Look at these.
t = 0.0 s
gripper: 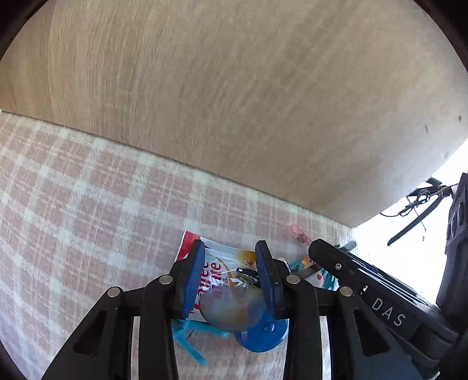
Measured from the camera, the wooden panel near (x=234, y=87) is 9.1 cm away.
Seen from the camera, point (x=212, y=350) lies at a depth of 9.7 cm.
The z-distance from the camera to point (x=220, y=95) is 9.6 cm.
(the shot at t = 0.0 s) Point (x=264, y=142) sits 12.2 cm from the camera.
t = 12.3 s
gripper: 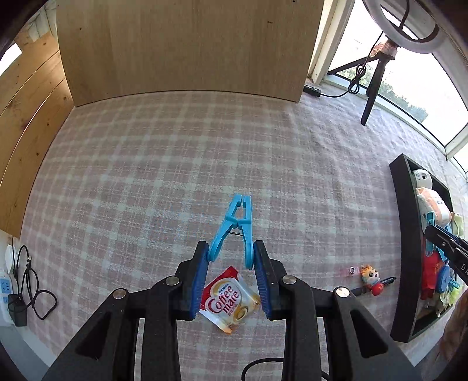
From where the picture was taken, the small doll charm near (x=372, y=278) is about 14.9 cm away.
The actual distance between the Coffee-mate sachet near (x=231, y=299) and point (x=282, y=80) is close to 33.2 cm.
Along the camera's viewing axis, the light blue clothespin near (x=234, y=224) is 11.9 cm out.
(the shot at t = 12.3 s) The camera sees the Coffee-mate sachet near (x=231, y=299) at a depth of 13.8 cm.
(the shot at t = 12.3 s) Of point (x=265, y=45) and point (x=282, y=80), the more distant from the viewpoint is point (x=282, y=80).
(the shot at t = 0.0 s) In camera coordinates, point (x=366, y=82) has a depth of 6.9 cm.
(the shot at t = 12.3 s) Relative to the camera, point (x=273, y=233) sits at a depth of 18.2 cm.
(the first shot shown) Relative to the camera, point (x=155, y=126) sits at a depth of 11.5 cm.
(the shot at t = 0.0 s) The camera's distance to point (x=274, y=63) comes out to 7.5 cm.
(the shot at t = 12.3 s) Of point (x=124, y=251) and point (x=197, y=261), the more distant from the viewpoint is point (x=124, y=251).
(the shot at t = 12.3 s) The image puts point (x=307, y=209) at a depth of 19.5 cm.
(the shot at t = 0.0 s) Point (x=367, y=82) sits 6.9 cm from the camera.
